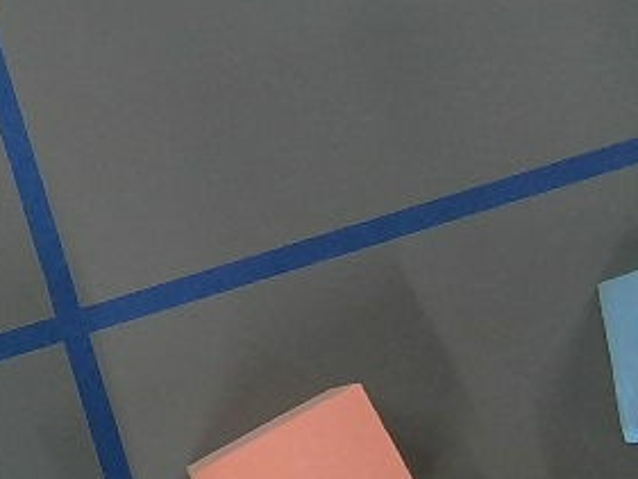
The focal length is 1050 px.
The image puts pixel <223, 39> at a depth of 418 mm.
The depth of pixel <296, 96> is 420 mm.
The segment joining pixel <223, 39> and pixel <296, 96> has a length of 36 mm.
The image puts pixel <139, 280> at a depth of 397 mm.
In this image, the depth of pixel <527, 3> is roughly 443 mm.
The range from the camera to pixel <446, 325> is 415 mm.
